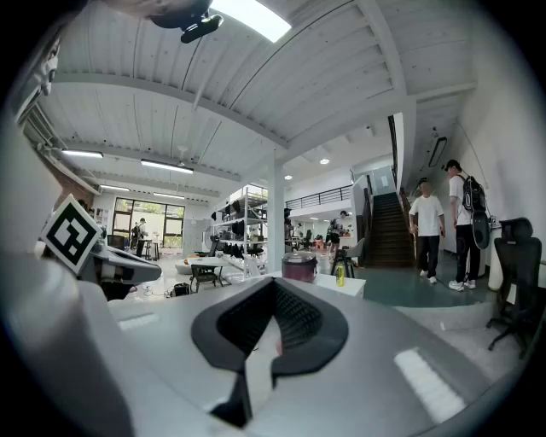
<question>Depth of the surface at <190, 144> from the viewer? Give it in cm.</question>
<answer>207.7 centimeters</answer>
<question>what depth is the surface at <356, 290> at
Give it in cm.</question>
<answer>67.2 centimeters</answer>
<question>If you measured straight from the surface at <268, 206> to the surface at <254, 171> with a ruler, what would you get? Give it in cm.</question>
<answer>114.1 centimeters</answer>
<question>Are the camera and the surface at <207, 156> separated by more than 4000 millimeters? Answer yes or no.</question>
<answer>no</answer>
